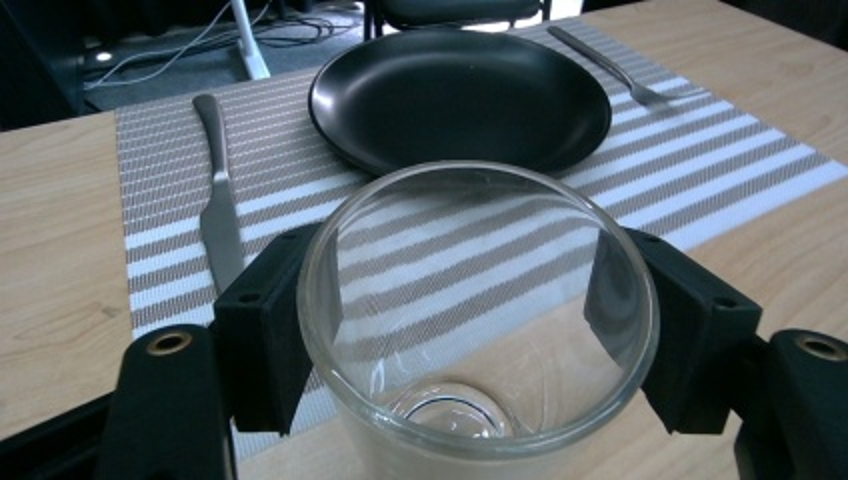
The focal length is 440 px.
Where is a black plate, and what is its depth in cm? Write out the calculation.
Position in the image: (431, 95)
Opposite edges: (311, 102), (607, 102)
Span in the image = 607 - 311 = 296 px
Actual span: about 20.8 cm
Distance = focal length * actual span / span in the image = 440 * 20.8 / 296 = 30.9 cm
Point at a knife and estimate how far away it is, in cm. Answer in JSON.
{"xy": [219, 219], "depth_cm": 25.4}
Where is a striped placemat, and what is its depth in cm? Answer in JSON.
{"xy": [691, 171], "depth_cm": 29.9}
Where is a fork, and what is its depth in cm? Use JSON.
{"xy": [647, 97], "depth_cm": 36.1}
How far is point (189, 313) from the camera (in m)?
0.216
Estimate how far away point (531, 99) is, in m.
0.338
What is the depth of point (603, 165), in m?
0.301
